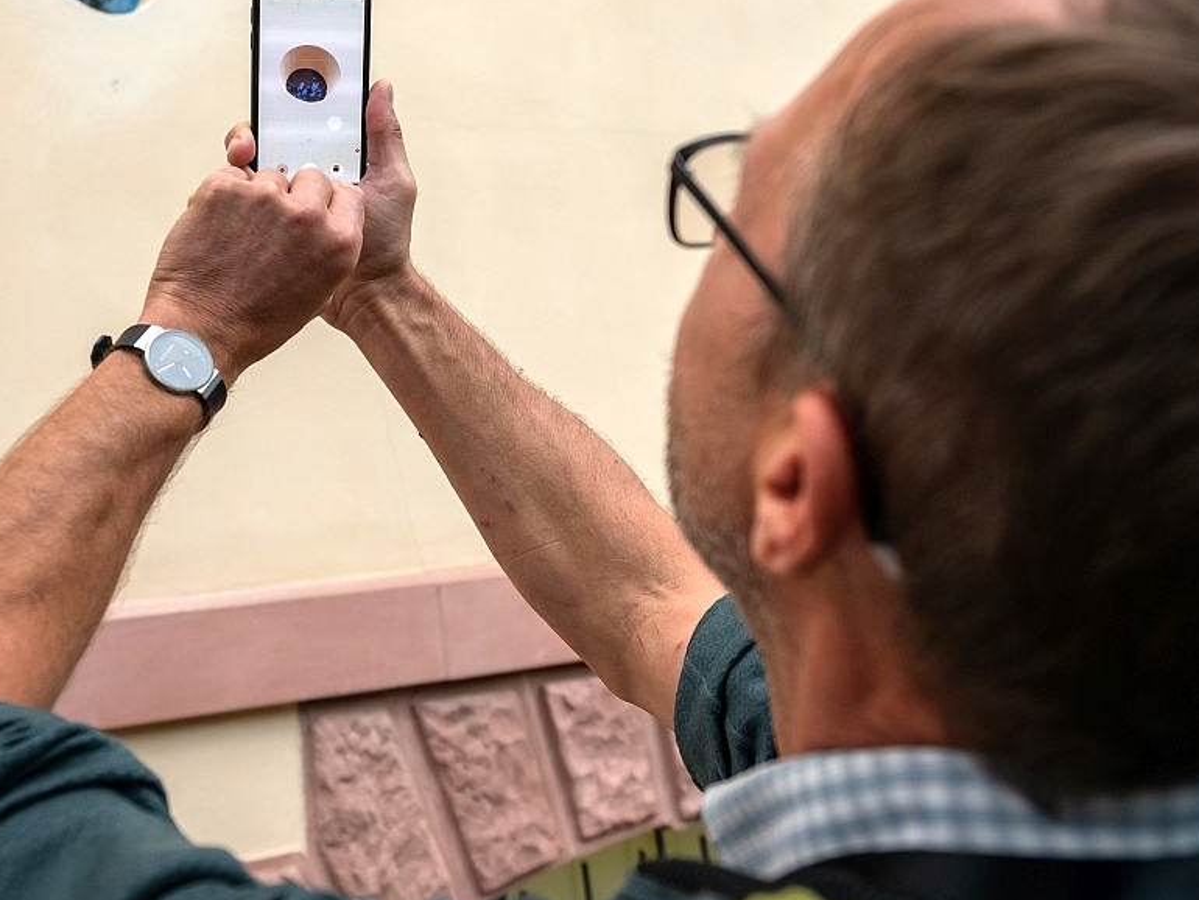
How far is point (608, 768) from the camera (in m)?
2.838
